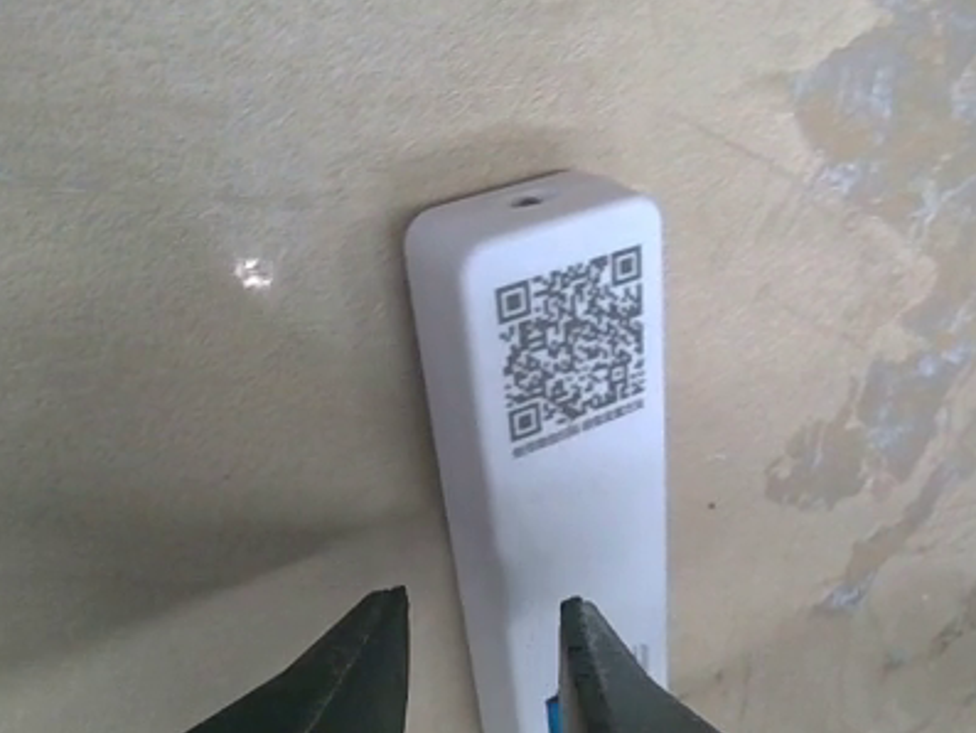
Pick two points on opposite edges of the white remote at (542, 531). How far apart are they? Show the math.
Physical size ≈ 3.9 cm
Edge pixels: (451, 535), (665, 527)
Apparent size = sqrt((665 - 451)^2 + (535 - 527)^2) = 214 px
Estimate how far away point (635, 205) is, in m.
0.139
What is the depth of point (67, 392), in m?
0.128
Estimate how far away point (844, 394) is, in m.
0.221
